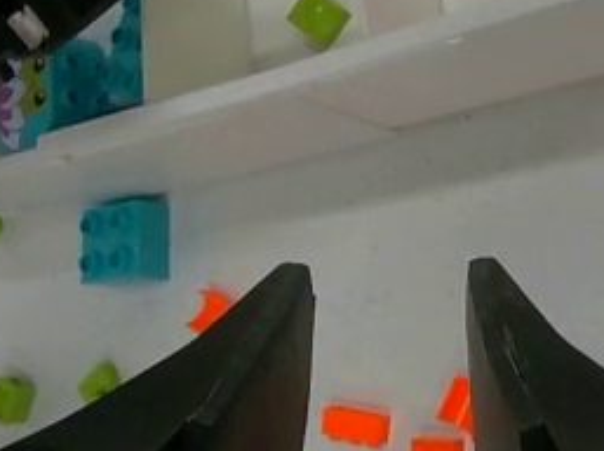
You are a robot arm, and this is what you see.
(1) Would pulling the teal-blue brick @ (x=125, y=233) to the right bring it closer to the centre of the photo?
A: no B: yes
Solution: B
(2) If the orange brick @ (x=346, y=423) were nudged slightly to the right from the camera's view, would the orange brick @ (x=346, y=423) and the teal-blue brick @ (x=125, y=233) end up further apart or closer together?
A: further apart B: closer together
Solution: A
